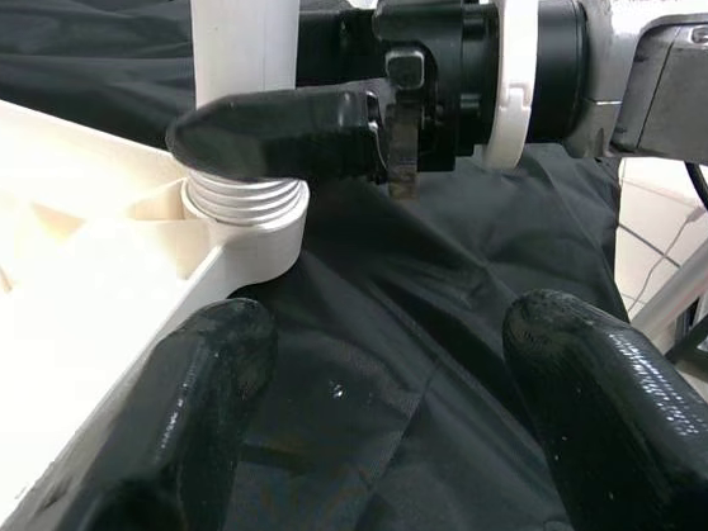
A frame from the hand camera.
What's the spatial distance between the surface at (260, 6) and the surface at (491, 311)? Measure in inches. 6.3 in.
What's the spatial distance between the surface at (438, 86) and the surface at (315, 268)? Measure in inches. 4.3 in.
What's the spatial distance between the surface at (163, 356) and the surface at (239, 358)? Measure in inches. 0.5 in.
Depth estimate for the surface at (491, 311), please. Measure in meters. 0.240 m.
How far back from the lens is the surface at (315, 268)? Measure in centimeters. 23.9 cm.
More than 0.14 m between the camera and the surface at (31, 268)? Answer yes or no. Yes.
